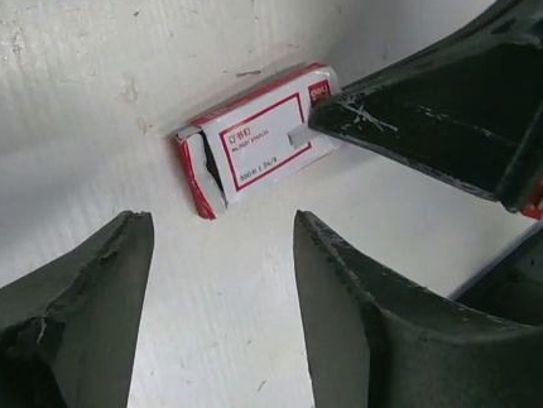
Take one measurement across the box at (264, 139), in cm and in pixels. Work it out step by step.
Real size ≈ 4.0 cm
Opposite edges: (240, 96), (285, 176)
Size in the image = sqrt((285 - 240)^2 + (176 - 96)^2) = 92 px
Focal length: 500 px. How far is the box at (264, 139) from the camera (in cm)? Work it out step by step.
Depth = focal length * real size / size in the image = 500 * 4.0 / 92 = 21.7 cm
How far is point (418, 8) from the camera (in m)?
0.27
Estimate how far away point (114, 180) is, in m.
0.18
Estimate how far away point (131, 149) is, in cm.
18.4
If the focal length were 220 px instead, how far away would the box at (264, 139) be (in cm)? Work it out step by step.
Depth = focal length * real size / size in the image = 220 * 4.0 / 92 = 9.6 cm
